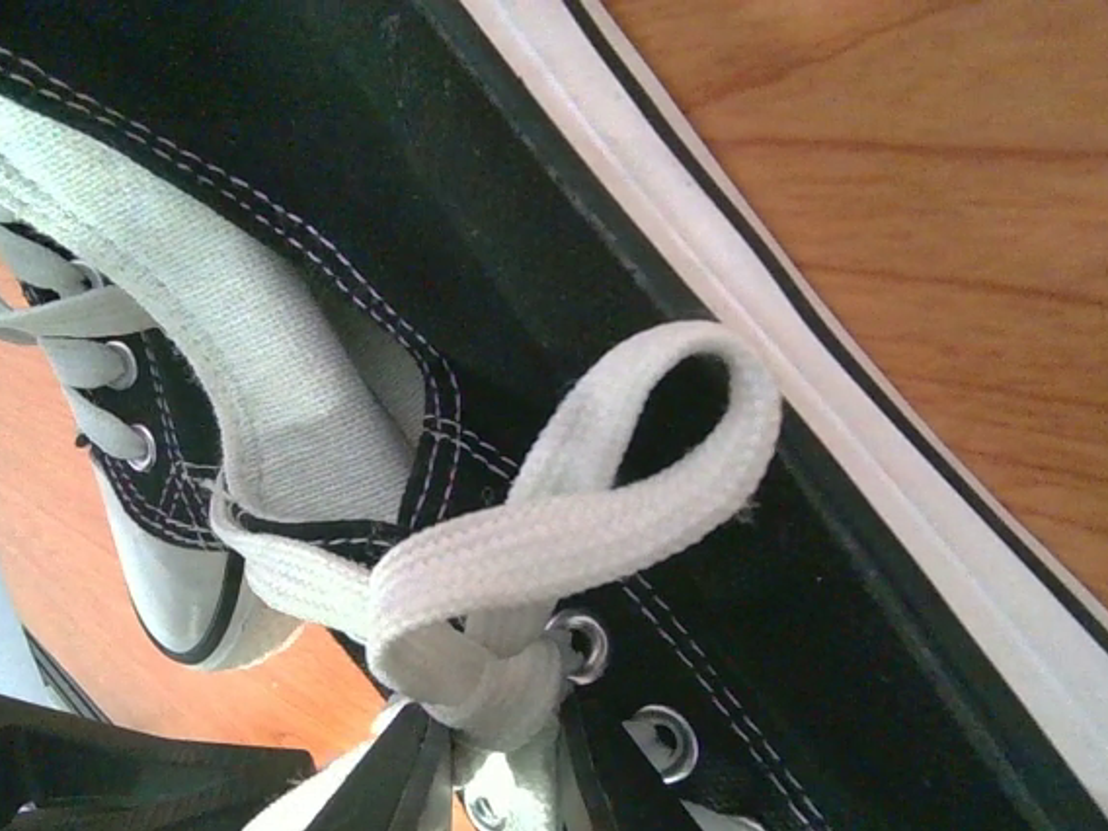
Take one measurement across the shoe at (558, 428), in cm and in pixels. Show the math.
Real size ≈ 7.2 cm
Endpoints: (310, 618), (783, 257)
Size in pixels = √((783 − 310)² + (618 − 257)²) = 595 px
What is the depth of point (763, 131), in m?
0.086
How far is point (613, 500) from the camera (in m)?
0.068
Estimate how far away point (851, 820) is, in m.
0.081
